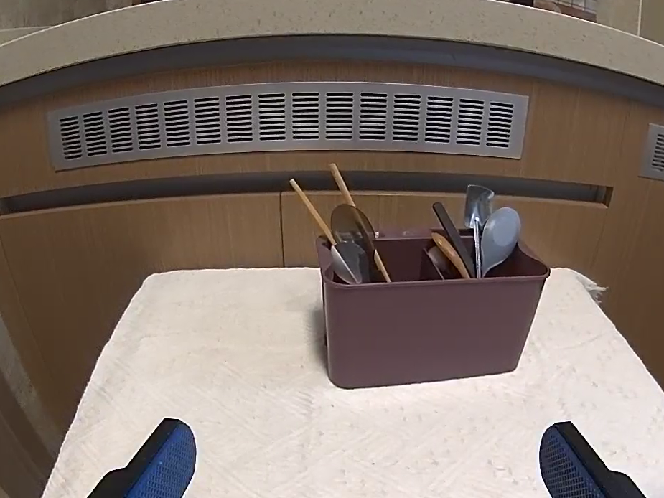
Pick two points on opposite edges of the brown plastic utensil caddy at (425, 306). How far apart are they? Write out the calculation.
True size ~ 17.1 cm
Endpoints: (324, 314), (539, 299)
Size in the image = sqrt((539 - 324)**2 + (314 - 299)**2) = 216 px
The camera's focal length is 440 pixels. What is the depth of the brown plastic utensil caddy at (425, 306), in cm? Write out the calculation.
Distance from the camera = focal length * true size / size in the image = 440 * 17.1 / 216 = 34.8 cm
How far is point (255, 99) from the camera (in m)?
0.437
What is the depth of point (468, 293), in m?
0.325
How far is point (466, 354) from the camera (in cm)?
36.0
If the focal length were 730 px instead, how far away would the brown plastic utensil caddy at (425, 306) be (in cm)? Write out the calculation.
Distance from the camera = focal length * true size / size in the image = 730 * 17.1 / 216 = 57.8 cm
